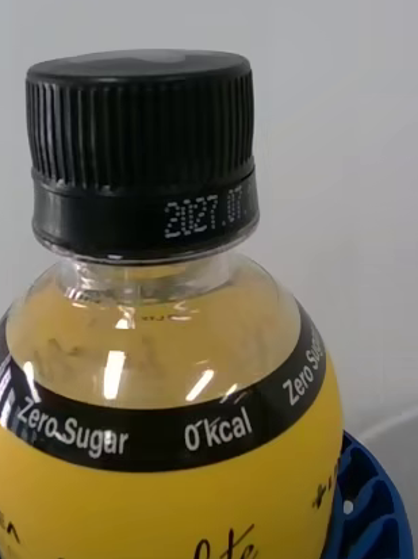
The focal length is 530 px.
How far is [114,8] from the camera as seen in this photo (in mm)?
279

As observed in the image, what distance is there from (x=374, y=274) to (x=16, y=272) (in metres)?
0.264

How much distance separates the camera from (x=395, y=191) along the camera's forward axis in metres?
0.267

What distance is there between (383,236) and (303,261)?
4.3cm

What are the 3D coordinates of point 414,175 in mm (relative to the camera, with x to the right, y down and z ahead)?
(99, -51, 262)

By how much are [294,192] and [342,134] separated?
0.124 feet

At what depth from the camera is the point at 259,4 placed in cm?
25.4

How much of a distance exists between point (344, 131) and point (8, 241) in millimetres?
260

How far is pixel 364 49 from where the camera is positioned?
24.7cm

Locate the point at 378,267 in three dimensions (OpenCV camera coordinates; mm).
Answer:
(87, -7, 285)

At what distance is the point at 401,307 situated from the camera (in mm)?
291

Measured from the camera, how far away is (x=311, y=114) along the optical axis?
10.38 inches

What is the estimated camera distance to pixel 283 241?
0.292 metres

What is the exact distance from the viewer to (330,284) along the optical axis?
0.295 meters

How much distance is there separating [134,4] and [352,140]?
0.137 metres

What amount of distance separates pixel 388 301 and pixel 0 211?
27.5 centimetres

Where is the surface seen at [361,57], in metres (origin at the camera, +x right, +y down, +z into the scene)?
(0.072, -0.104, 0.248)

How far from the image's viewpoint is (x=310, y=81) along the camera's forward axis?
0.258 meters
